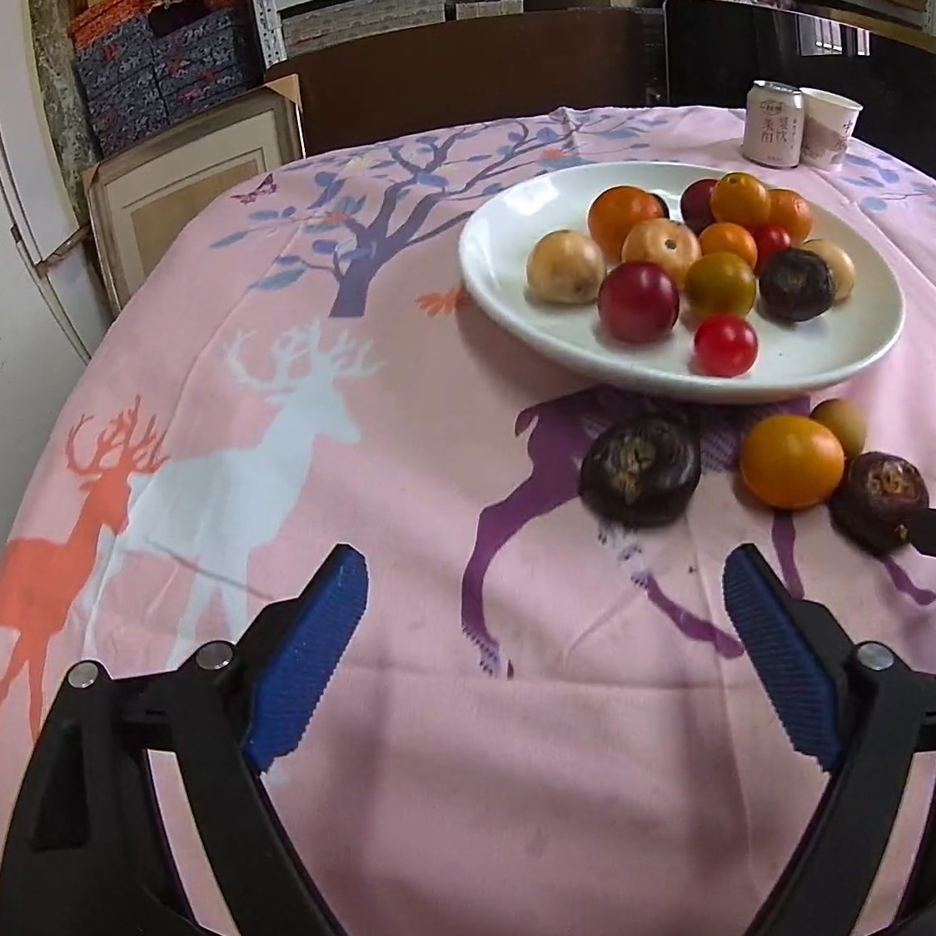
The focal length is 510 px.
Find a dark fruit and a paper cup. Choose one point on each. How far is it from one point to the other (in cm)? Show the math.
Dark fruit: pixel (641, 471), depth ≈ 18.0 cm
Paper cup: pixel (831, 114), depth ≈ 40.6 cm
Offset in the image plane ≈ 42.9 cm
Depth offset = 40.6 − 18.0 = 22.6 cm
Total distance = √(offset in the image plane² + depth offset²) = √(42.9² + 22.6²) = 48.5 cm
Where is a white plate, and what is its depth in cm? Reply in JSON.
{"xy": [803, 359], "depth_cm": 23.1}
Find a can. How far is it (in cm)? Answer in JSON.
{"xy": [775, 111], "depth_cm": 41.3}
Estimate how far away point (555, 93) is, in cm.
103.4
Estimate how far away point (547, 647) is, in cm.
15.3
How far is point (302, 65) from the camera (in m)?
0.879
